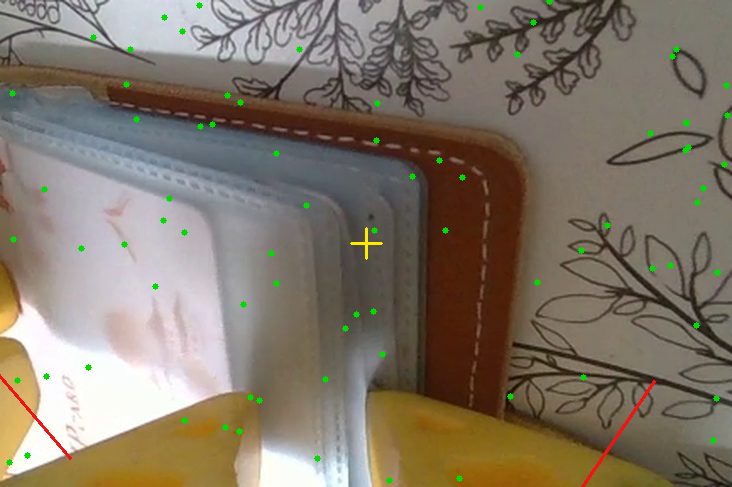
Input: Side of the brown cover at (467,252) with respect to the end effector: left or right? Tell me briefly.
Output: right
